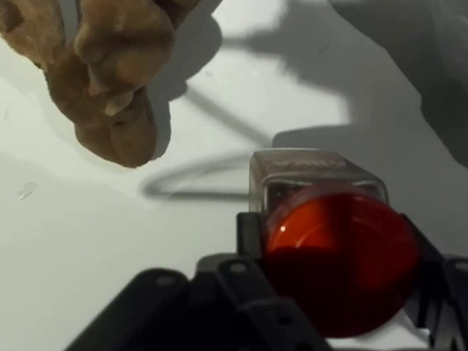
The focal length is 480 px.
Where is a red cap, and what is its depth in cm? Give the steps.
Pixel: (342, 257)
Opposite edges: (285, 202), (398, 310)
Size in the image = sqrt((398 - 285)**2 + (310 - 202)**2) = 156 px
Actual size ~ 4.4 cm
Depth = focal length * actual size / size in the image = 480 * 4.4 / 156 = 13.5 cm
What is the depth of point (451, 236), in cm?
31.1
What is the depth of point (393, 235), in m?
0.137
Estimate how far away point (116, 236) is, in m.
0.316
